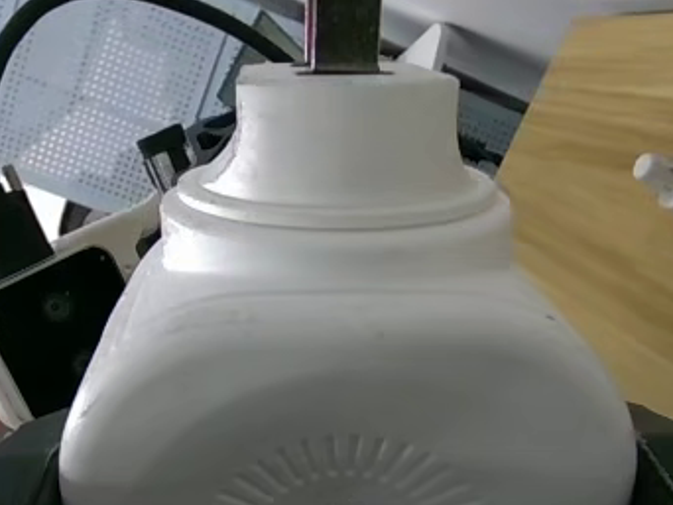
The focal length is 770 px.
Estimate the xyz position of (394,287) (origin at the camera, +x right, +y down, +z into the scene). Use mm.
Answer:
(5, 4, 73)

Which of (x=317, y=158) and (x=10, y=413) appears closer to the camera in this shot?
(x=317, y=158)

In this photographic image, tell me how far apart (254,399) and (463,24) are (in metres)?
1.00

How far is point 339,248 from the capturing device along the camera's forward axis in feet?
0.24

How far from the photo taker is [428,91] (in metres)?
0.07

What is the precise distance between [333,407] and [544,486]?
21mm

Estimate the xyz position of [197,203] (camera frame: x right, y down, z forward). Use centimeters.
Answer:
(-1.4, -0.5, 7.8)

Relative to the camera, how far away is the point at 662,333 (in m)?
0.44

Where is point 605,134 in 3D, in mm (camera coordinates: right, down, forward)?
(187, -81, 573)

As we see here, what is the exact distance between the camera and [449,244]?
75 millimetres

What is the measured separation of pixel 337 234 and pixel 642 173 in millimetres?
356

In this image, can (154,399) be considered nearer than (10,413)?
Yes

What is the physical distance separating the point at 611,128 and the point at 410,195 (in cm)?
53.4

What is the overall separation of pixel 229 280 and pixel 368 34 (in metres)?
0.03

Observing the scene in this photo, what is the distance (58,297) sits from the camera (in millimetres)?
195

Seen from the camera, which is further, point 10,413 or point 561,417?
point 10,413

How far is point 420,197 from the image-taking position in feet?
0.25

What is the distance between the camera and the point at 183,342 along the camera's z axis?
0.220 feet

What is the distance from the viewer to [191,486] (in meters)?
0.07

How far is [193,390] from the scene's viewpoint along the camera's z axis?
66 millimetres
